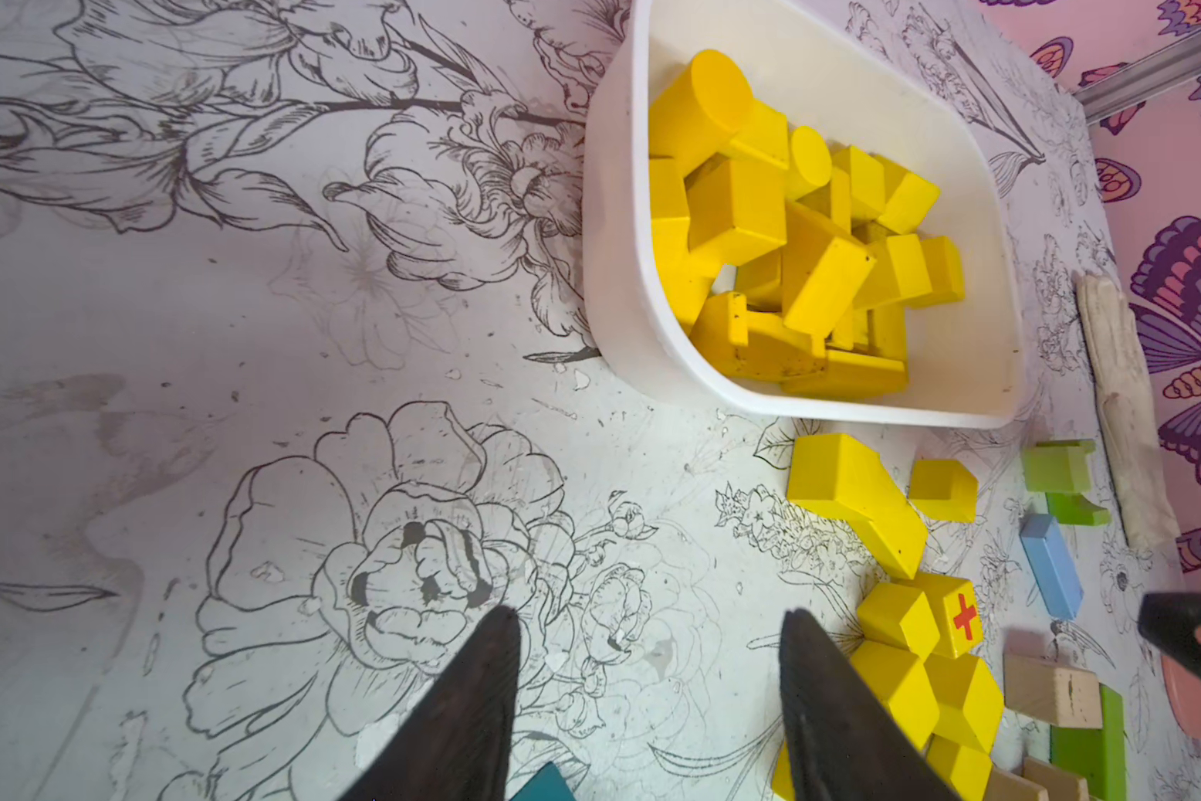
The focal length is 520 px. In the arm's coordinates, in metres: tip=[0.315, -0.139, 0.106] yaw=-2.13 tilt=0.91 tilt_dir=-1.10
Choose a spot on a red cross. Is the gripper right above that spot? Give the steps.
Red cross: pixel (961, 619)
Where the gripper would land: (492, 578)
Error right in the image ≈ 0.233 m
Error up in the image ≈ -0.031 m
Image right, in the arm's axes = (cos(yaw), sin(yaw)) = (cos(-2.13), sin(-2.13)) = (-0.531, -0.848)
Image up, in the arm's axes = (-sin(yaw), cos(yaw)) = (0.848, -0.531)
Move = error right × image right + error up × image up = 0.233 × (-0.531, -0.848) + (-0.031) × (0.848, -0.531) = (-0.150, -0.181) m
New position = tip + move = (0.315, -0.139) + (-0.150, -0.181) = (0.165, -0.320) m
Length of the move = √((-0.150)² + (-0.181)²) = 0.235 m
Lined up (within 0.02 m)? 0.235 ≥ 0.02, so no
